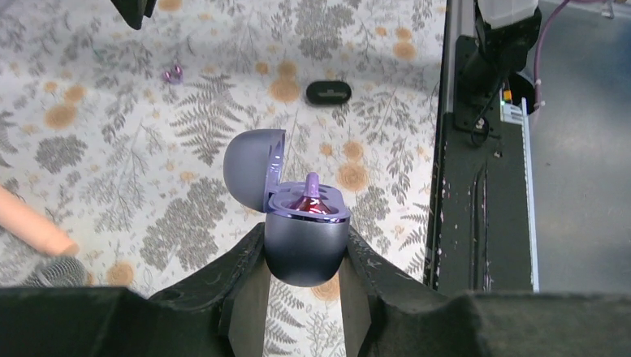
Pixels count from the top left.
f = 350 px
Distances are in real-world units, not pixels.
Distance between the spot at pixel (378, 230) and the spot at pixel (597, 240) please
around 29.8 cm
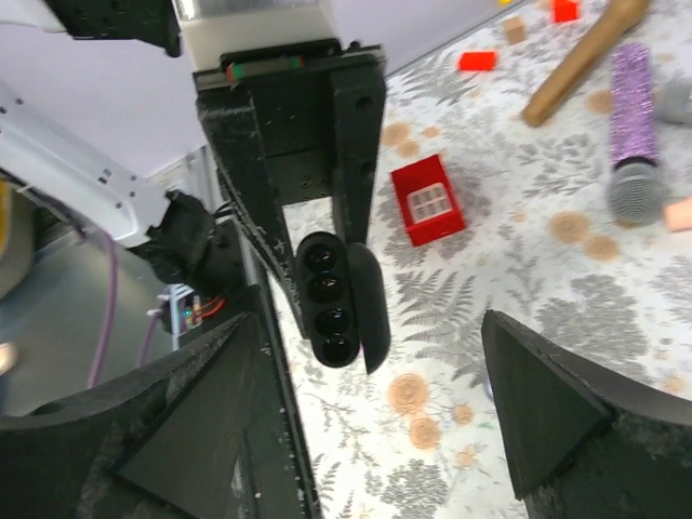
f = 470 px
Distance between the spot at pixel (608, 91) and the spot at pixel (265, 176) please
around 51.4 cm
